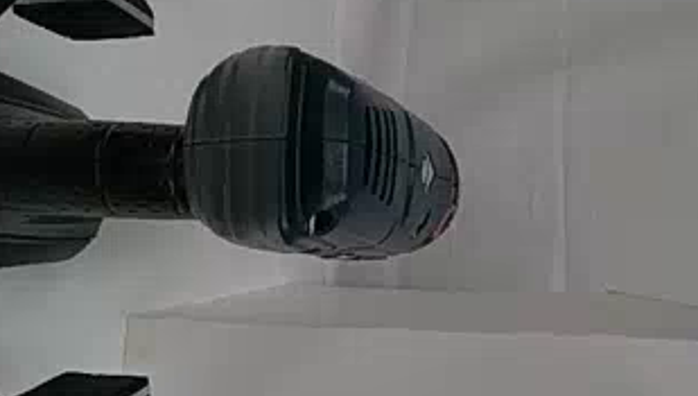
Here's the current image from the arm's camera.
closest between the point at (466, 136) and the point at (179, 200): the point at (179, 200)
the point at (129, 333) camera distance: 10.9 inches
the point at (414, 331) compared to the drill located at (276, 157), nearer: the drill located at (276, 157)
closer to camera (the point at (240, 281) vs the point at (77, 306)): the point at (77, 306)
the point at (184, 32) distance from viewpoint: 13.8 inches
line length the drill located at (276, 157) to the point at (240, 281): 14.9 inches
